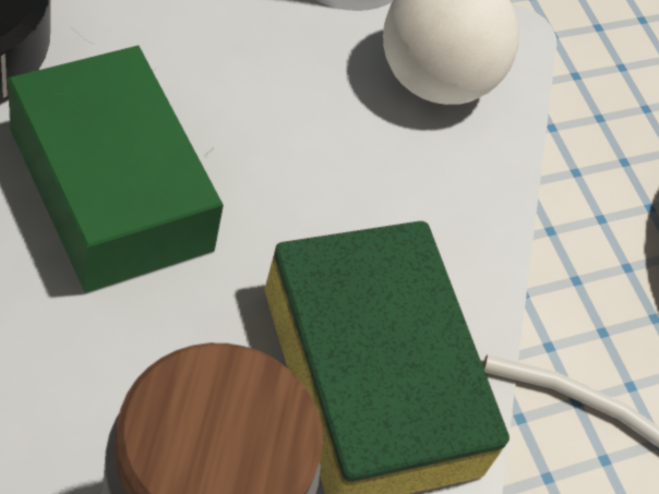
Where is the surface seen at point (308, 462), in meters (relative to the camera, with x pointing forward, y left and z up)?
(0.349, 0.006, -0.059)

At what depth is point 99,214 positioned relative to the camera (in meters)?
0.452

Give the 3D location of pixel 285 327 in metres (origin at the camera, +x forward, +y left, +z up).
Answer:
(0.463, 0.016, -0.029)

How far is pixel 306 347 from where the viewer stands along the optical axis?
1.445ft

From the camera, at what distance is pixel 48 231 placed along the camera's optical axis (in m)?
0.484

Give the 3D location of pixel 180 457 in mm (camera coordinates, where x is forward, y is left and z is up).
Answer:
(343, 40, -56)

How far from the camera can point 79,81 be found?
0.482m

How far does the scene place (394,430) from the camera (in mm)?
428

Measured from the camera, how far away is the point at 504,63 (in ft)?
1.709

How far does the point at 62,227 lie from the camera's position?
47.1 centimetres

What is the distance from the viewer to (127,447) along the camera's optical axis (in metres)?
0.342

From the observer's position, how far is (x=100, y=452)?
441 mm
